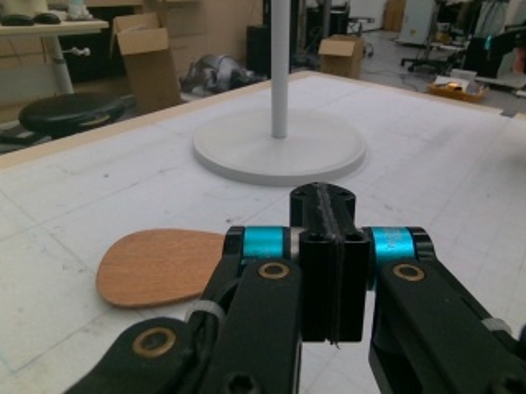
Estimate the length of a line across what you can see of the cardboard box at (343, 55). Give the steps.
Physical size ≈ 36.4 cm
Endpoints: (318, 52), (361, 58)
Apparent size = √((361 - 318)² + (58 - 52)²) = 43 px
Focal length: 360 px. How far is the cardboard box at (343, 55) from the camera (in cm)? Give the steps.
Distance from the camera = focal length × physical size / apparent size = 360 × 36.4 / 43 = 304.7 cm
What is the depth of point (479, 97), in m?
2.75
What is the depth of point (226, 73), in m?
2.56
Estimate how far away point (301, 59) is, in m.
3.71
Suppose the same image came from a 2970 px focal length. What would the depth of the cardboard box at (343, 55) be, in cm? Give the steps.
Distance from the camera = focal length × physical size / apparent size = 2970 × 36.4 / 43 = 2514.1 cm
